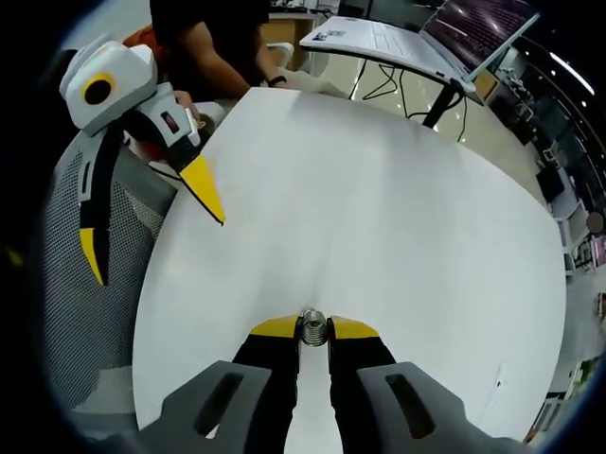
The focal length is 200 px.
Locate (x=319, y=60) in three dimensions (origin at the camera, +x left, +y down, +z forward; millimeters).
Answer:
(-100, -1841, 1575)

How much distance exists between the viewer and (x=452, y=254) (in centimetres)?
22.8

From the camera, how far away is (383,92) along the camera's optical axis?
1.577 meters

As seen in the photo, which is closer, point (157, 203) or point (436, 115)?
point (157, 203)

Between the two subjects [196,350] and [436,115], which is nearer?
[196,350]

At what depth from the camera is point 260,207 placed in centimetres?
23.1

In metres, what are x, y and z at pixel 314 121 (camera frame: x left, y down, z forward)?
(-0.008, -0.179, 0.294)

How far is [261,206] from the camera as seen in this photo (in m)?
0.232

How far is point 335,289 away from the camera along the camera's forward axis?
8.01 inches

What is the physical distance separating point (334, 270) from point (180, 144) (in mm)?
186

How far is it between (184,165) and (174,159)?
0.010 m

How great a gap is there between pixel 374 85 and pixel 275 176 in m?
2.141

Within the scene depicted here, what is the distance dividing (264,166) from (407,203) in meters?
0.199

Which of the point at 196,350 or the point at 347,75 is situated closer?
the point at 196,350

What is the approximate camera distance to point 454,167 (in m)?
0.291

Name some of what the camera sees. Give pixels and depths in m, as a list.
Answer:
- small metal spring [313,327]: 0.109 m

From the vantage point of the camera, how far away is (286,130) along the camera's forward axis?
28.2 cm

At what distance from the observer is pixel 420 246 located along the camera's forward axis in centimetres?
22.8
